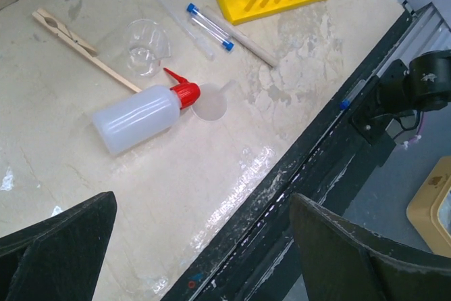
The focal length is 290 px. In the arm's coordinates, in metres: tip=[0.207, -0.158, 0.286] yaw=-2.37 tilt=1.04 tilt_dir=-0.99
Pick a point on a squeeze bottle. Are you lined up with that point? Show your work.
Squeeze bottle: pixel (143, 114)
Where the gripper would land, going straight down: (148, 198)
Offset right in the image: about -0.016 m
Offset up in the image: about 0.104 m
Image right, in the arm's axes = (cos(yaw), sin(yaw)) = (cos(-2.37), sin(-2.37)) = (-0.717, -0.697)
Image up, in the arm's axes = (-sin(yaw), cos(yaw)) = (0.697, -0.717)
Move = offset right * image right + offset up * image up = -0.016 * (-0.717, -0.697) + 0.104 * (0.697, -0.717) = (0.084, -0.063) m
Goal = tip + move = (0.207, -0.158) + (0.084, -0.063) = (0.291, -0.221) m
Length of the move = sqrt(0.084^2 + (-0.063)^2) = 0.105 m
Lined up (within 0.02 m)? 0.105 >= 0.02, so no
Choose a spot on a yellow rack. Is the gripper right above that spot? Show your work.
Yellow rack: pixel (248, 3)
Where the gripper would land, going straight down: (148, 198)
Offset right in the image: about 0.143 m
Offset up in the image: about 0.317 m
Image right, in the arm's axes = (cos(yaw), sin(yaw)) = (cos(-2.37), sin(-2.37)) = (-0.717, -0.697)
Image up, in the arm's axes = (-sin(yaw), cos(yaw)) = (0.697, -0.717)
Move = offset right * image right + offset up * image up = 0.143 * (-0.717, -0.697) + 0.317 * (0.697, -0.717) = (0.118, -0.327) m
Goal = tip + move = (0.207, -0.158) + (0.118, -0.327) = (0.325, -0.485) m
Length of the move = sqrt(0.118^2 + (-0.327)^2) = 0.348 m
Lined up (within 0.02 m)? 0.348 >= 0.02, so no
